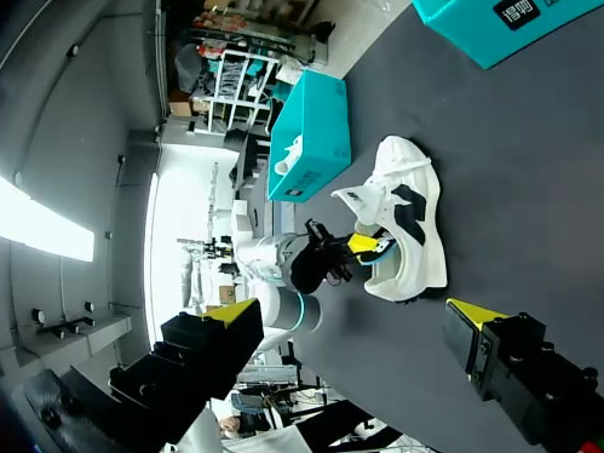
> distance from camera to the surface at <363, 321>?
It's about 55.8 centimeters away.
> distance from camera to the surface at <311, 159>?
It's about 61.8 centimeters away.
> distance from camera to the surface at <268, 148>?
It's about 403.2 centimeters away.
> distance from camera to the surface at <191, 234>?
It's about 468.2 centimeters away.
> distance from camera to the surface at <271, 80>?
It's about 358.3 centimeters away.
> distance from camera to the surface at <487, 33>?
It's about 18.8 centimeters away.
